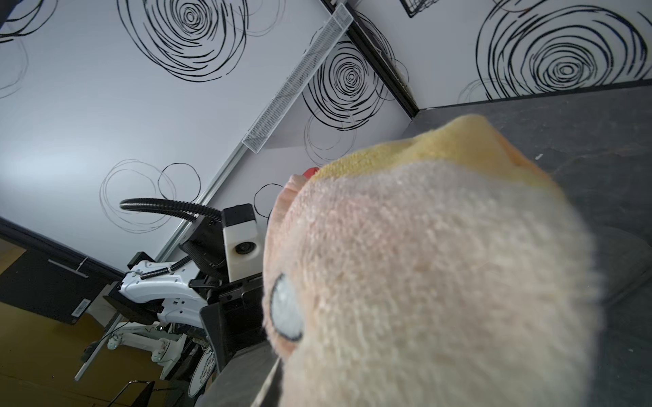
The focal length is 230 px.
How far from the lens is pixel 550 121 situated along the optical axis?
0.42 m

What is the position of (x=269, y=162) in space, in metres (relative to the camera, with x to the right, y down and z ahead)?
(-0.168, -0.126, 0.763)

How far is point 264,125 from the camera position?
673 mm

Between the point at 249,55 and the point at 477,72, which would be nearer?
the point at 477,72

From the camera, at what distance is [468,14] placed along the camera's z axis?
0.49m

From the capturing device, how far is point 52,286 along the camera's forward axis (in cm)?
70.0

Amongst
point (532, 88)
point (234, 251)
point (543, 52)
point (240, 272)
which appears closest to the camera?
point (234, 251)

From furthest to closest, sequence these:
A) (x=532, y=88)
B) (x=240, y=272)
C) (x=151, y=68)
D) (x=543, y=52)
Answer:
(x=151, y=68), (x=532, y=88), (x=543, y=52), (x=240, y=272)

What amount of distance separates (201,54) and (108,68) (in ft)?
0.76

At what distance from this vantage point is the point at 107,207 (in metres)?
0.66

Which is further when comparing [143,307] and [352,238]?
[143,307]

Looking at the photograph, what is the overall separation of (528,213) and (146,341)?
62.57 inches

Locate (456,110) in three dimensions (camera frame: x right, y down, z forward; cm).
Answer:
(39.1, -24.6, 65.0)

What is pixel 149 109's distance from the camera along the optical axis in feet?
2.08

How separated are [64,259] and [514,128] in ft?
3.85

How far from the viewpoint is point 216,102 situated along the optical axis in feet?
2.22

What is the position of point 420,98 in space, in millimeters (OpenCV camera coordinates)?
(355, -341, 796)

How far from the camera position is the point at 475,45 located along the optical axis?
20.78 inches

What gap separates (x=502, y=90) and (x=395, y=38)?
32.7cm

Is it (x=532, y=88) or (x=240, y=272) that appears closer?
(x=240, y=272)

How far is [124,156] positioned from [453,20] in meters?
0.91

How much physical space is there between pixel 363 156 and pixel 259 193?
73.9 cm

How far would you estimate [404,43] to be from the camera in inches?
26.74
